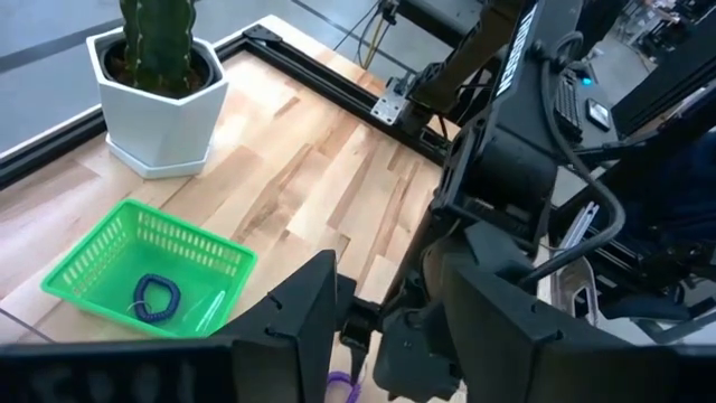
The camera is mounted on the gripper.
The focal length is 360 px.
[request] Alignment to the dark keychain, two components please: lateral and vertical. (Unit: cm) Return JSON. Use signs: + is right and down.
[reply] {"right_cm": -21.6, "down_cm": 18.1}
[request] How far away from the viewer does the green bin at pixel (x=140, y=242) sit? (Unit: cm) Return JSON.
[reply] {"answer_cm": 40.9}
[request] Find the left/right offset of the green bin relative to the tips of the gripper. (Unit: cm) Return JSON. Count right as positive.
[reply] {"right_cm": -26.2}
[request] In this picture, how far from the camera is the dark keychain? (Unit: cm) Return JSON.
[reply] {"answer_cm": 37.1}
